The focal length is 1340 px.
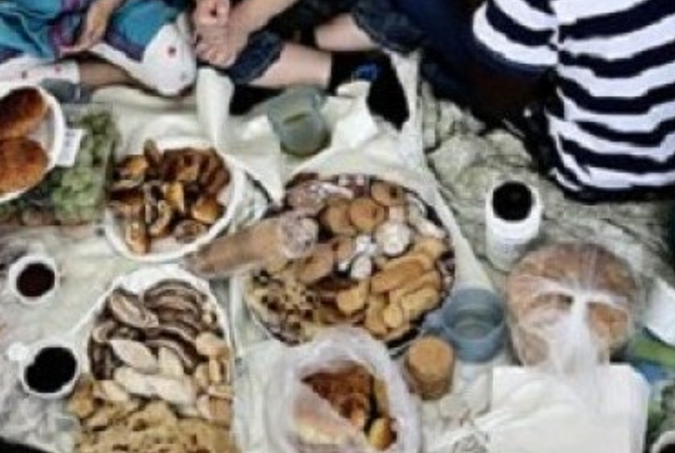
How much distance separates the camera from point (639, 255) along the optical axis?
6.92ft

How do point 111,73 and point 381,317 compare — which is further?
point 111,73

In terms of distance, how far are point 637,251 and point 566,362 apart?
0.33m

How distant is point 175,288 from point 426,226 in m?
0.39

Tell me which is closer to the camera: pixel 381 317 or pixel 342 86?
pixel 381 317

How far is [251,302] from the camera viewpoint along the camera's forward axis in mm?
1974

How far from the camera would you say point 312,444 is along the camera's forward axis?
179cm

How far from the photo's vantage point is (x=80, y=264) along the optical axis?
6.85 ft

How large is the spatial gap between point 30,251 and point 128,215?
16 centimetres

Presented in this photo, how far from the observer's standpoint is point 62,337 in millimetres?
2003

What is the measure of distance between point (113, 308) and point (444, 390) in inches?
19.4

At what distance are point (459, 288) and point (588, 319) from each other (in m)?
0.21

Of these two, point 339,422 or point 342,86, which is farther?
point 342,86

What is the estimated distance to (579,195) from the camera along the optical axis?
216 centimetres

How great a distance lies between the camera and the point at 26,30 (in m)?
2.33

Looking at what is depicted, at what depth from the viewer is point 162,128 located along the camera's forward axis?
2.26 m

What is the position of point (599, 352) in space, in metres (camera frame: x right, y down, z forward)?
(0.35, 0.17, 1.86)

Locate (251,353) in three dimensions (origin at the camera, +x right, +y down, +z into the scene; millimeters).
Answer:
(-127, 189, 1988)

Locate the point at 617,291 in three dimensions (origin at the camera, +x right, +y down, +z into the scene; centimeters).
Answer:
(39, 9, 193)

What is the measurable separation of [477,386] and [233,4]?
2.75ft

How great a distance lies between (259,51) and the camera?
232 centimetres
